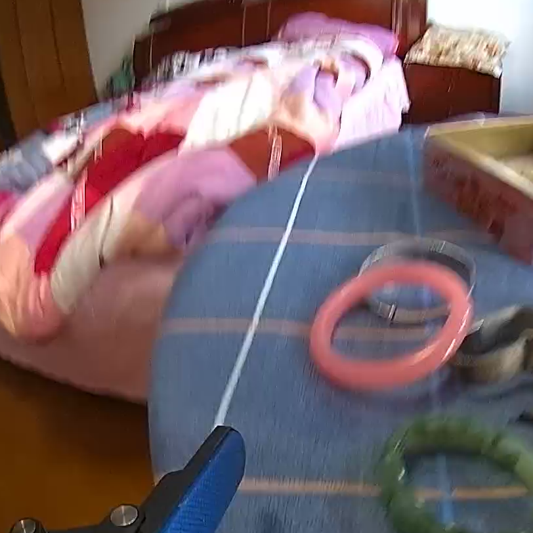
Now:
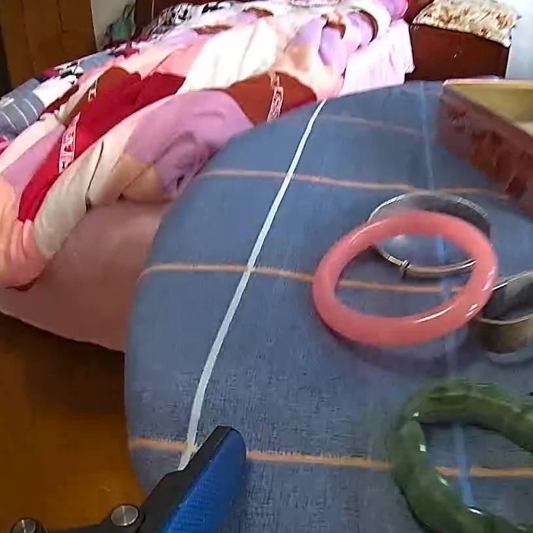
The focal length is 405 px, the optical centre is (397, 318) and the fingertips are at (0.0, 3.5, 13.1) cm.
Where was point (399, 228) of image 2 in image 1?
[387, 277]
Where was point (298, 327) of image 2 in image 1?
[298, 377]
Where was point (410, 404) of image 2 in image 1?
[395, 439]
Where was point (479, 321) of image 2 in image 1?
[457, 361]
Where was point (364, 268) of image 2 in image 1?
[357, 318]
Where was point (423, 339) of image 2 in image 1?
[408, 381]
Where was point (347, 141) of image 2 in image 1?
[340, 196]
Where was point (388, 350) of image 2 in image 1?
[377, 393]
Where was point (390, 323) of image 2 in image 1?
[379, 368]
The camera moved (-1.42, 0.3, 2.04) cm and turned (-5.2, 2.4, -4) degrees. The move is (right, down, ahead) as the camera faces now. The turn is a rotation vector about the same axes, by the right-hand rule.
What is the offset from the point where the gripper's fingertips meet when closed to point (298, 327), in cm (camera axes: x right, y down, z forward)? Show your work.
Match in image 1: (298, 377)
Lens distortion: small
With the camera's turn undone = (298, 377) rotated by (5.2, -2.4, 4) degrees = (278, 333)
Parallax in x = 278 - 298 = -20 px
Pixels from centre = 278 - 397 = -119 px
Depth = (focal length * move right - pixels from centre * move ahead) / parallax = (405 * (-1.42) - (-119) * 2.04) / (-20) = (-575.1 - (-242.76)) / (-20) = -332.34 / (-20) = 16.6 cm
Right of the camera = (x - centre x) * depth / focal length = (298 - 397) * 16.6 / 405 = -4.1 cm
Down from the camera = (y - centre y) * depth / focal length = (327 - 318) * 16.6 / 405 = 0.4 cm
From the fingertips = (right, down, depth) - fingertips = (-4.1, 0.4, 16.6) - (0.0, 3.5, 13.1) = (-4.1, -3.1, 3.5) cm
Between the fingers? no
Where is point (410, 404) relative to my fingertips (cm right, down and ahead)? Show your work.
Match in image 1: (395, 439)
Lens distortion: small
With the camera's turn undone = (395, 439) rotated by (5.2, -2.4, 4) degrees = (371, 399)
Parallax in x = 371 - 410 = -39 px
Pixels from centre = 371 - 397 = -26 px
Depth = (focal length * move right - pixels from centre * move ahead) / parallax = (405 * (-1.42) - (-26) * 2.04) / (-39) = (-575.1 - (-53.04)) / (-39) = -522.06 / (-39) = 13.4 cm
Right of the camera = (x - centre x) * depth / focal length = (410 - 397) * 13.4 / 405 = 0.4 cm
Down from the camera = (y - centre y) * depth / focal length = (404 - 318) * 13.4 / 405 = 2.8 cm
From the fingertips = (right, down, depth) - fingertips = (0.4, 2.8, 13.4) - (0.0, 3.5, 13.1) = (0.4, -0.7, 0.3) cm
Between the fingers? yes
